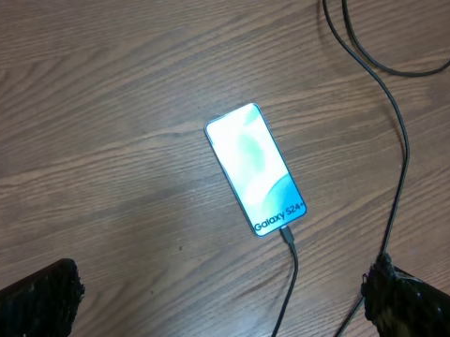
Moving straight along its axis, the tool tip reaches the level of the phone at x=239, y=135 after 0.293 meters.
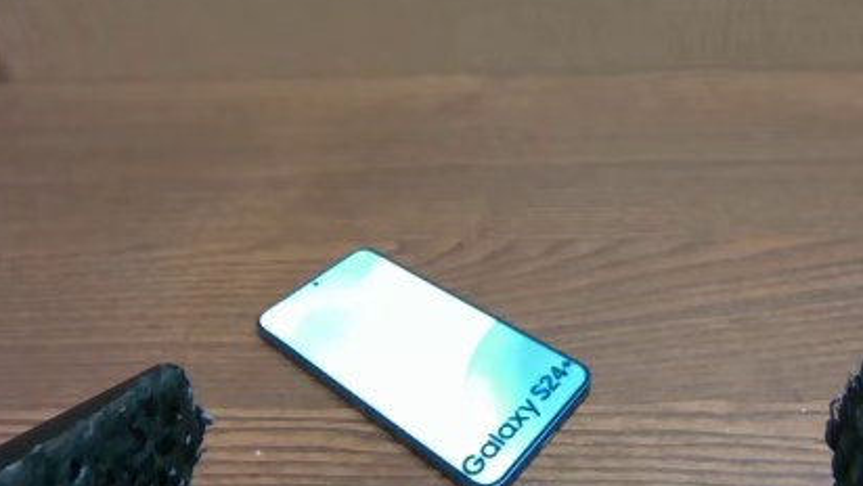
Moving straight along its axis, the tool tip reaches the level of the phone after 0.156 meters.
